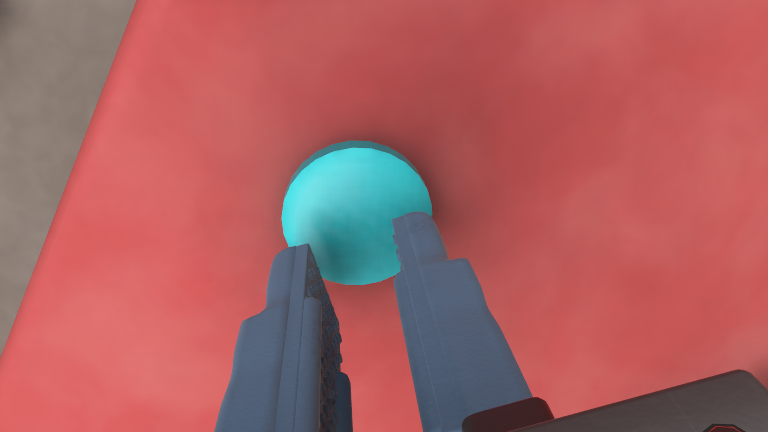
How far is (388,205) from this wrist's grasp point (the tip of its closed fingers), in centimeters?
2.1

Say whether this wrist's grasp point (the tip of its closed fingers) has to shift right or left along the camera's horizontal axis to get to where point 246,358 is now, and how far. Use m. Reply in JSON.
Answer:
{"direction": "left", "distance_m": 0.021}

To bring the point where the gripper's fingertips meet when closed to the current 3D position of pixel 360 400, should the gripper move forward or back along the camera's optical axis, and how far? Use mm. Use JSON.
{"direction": "forward", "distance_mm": 46}

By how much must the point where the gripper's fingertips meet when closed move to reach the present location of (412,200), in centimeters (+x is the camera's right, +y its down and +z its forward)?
(1.4, -2.0, 0.5)

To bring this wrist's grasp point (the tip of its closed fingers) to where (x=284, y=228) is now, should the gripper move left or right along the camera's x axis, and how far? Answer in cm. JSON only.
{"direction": "left", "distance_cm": 2.3}

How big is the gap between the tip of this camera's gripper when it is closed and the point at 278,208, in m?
0.034

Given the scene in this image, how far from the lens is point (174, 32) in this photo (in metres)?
0.143

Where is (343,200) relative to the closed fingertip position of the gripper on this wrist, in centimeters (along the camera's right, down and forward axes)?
(-0.6, -2.0, 0.3)

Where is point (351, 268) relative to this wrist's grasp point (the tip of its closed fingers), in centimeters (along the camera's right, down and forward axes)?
(-0.4, 0.0, 1.2)

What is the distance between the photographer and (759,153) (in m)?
0.173

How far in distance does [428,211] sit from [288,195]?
0.041 m

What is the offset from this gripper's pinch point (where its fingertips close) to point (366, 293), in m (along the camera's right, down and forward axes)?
(0.000, 0.009, 0.028)

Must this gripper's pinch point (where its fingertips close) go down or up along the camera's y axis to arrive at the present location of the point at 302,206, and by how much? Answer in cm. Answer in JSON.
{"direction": "up", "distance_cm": 1.8}

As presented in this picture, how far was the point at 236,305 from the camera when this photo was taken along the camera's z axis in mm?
178

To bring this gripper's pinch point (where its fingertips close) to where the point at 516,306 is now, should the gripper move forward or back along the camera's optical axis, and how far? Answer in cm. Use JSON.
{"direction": "forward", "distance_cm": 3.6}

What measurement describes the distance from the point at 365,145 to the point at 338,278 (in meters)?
0.041

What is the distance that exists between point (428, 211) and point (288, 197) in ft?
0.133

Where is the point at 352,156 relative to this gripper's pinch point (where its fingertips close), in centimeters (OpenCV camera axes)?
(-0.3, -3.2, 0.0)

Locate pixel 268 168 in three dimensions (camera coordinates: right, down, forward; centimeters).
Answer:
(-3.3, -1.4, 16.1)

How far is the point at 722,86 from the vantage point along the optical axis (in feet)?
0.535
